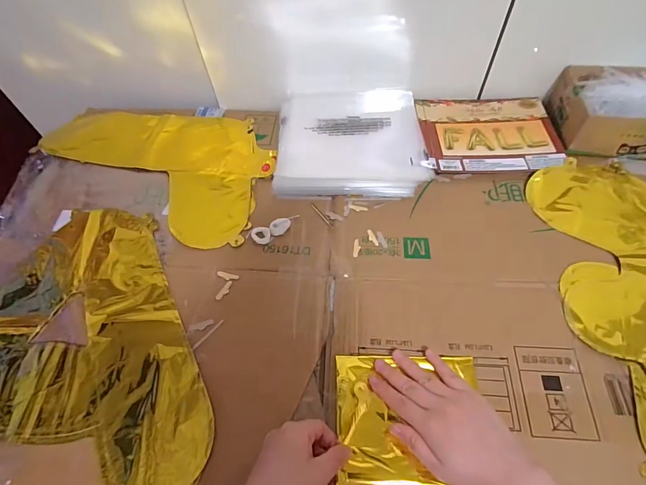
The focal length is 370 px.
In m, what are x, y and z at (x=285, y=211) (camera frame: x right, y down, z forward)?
(-0.054, -0.044, 0.528)

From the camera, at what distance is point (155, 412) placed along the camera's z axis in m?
0.386

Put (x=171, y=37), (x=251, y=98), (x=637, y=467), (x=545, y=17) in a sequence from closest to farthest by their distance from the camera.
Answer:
(x=637, y=467) → (x=545, y=17) → (x=171, y=37) → (x=251, y=98)

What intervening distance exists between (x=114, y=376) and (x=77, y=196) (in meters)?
0.308

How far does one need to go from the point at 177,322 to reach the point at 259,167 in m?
0.263

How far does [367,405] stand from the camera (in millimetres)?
380

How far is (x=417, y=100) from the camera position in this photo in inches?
25.31

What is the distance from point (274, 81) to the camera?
65.2 centimetres

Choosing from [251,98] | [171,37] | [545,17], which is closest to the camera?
[545,17]

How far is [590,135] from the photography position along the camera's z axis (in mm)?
532

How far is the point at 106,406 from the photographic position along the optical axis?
0.393 meters

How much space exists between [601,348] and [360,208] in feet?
1.063

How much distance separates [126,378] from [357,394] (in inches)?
10.07

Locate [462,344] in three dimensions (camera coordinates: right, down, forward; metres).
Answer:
(0.158, 0.116, 0.417)

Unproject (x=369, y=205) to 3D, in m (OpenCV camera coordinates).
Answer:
(0.066, -0.052, 0.527)

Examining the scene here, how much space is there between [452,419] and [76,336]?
0.428 meters

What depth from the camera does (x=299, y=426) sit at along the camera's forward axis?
0.332 meters

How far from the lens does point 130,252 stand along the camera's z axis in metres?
0.493

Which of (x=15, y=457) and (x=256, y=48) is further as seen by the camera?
(x=256, y=48)

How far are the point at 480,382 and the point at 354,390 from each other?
0.445 ft

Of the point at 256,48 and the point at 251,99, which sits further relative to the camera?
the point at 251,99

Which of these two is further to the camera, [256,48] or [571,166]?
[256,48]

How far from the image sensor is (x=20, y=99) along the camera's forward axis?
0.799 meters
